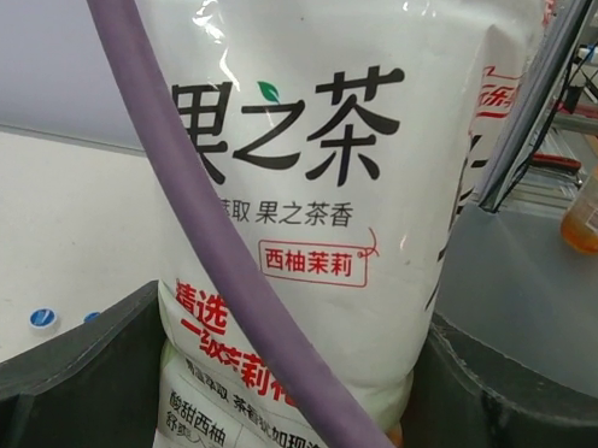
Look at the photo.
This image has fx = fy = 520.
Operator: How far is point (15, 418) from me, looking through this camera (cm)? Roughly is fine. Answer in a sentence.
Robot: From where the picture was taken, point (15, 418) is about 7cm away.
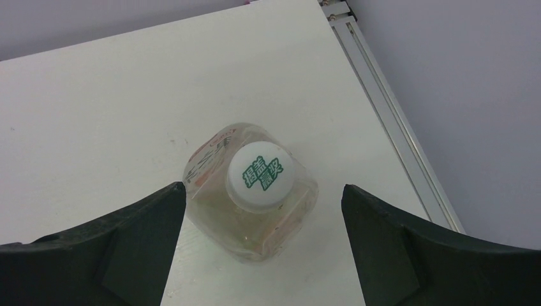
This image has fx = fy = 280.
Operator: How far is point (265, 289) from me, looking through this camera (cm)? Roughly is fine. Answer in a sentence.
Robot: From where the picture was taken, point (265, 289) is about 32cm away.
